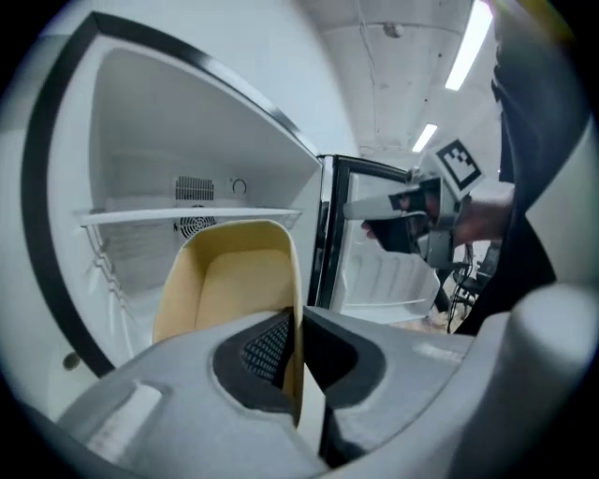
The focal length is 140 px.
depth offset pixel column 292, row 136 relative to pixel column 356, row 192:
-112 millimetres
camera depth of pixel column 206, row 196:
287 millimetres
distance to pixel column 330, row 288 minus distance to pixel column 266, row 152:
119 millimetres
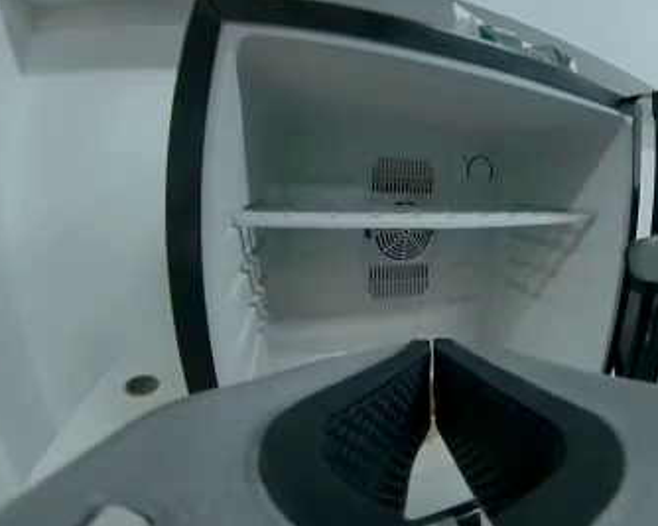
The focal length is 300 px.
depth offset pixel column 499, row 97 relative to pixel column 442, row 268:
-233 millimetres
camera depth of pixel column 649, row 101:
149 millimetres
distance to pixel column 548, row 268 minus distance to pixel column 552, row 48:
107 millimetres
